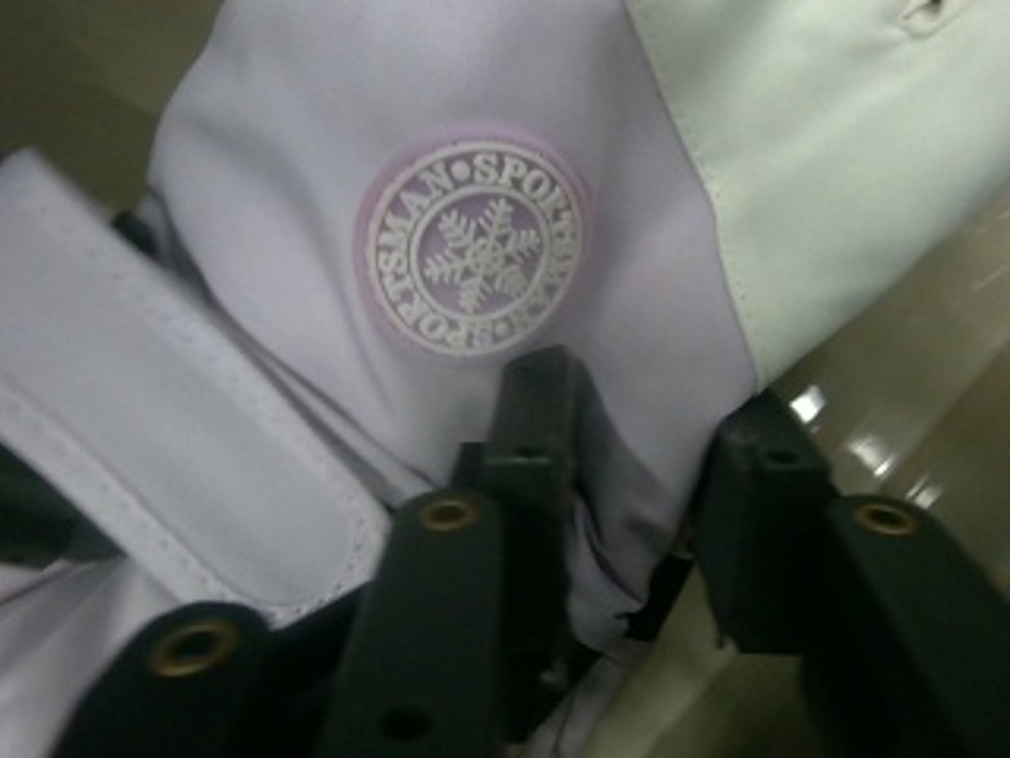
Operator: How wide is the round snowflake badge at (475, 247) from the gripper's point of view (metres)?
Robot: 0.027 metres.
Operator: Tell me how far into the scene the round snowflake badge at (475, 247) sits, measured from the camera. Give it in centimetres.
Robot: 8.3 centimetres.
